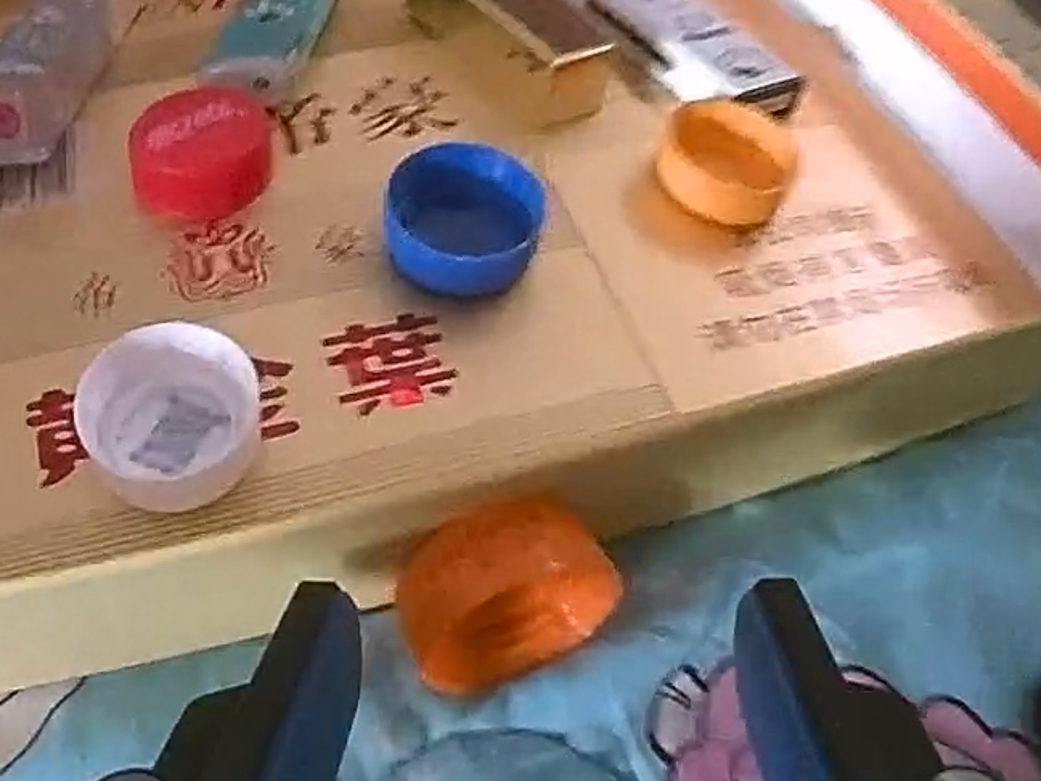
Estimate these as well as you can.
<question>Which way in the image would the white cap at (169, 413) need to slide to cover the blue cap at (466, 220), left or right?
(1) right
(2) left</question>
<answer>(1) right</answer>
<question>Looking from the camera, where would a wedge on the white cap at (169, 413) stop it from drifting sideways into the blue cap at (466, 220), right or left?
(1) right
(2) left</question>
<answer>(1) right</answer>
